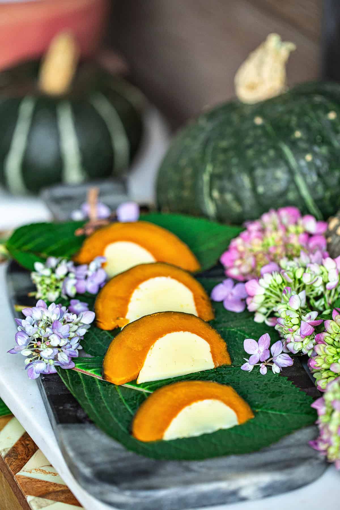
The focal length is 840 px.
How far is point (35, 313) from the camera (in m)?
0.540
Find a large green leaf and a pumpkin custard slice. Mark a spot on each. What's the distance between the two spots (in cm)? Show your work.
Large green leaf: at (252, 386), depth: about 52.7 cm
Pumpkin custard slice: at (135, 248), depth: about 64.1 cm
Difference in the image plane: about 11.7 cm
Depth difference = 64.1 - 52.7 = 11.4 cm
Total distance = sqrt(difference in the image plane^2 + depth difference^2) = sqrt(11.7^2 + 11.4^2) = 16.3 cm
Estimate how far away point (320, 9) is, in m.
0.818
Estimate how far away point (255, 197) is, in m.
0.705
